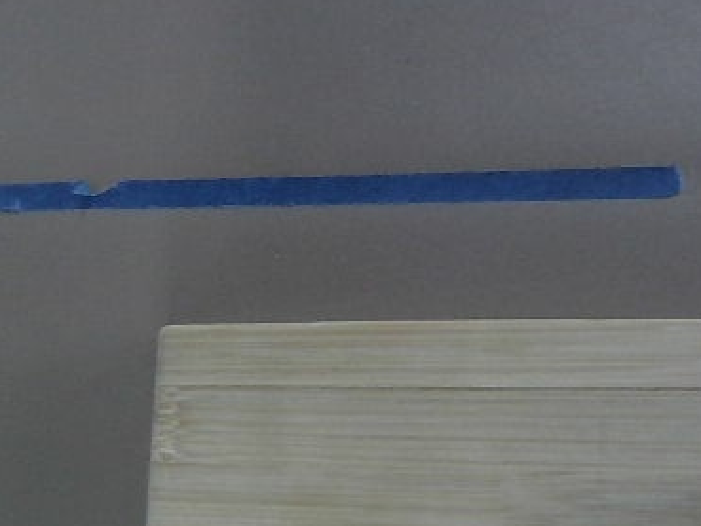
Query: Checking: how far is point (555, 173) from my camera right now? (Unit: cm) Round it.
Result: 27 cm.
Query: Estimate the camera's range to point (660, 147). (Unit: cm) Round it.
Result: 26 cm.
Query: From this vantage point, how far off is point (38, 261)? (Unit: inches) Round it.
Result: 12 in.
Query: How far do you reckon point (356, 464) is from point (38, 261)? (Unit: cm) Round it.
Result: 14 cm.
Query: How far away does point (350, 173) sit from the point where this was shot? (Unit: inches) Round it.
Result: 11 in.
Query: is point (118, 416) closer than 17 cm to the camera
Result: No.
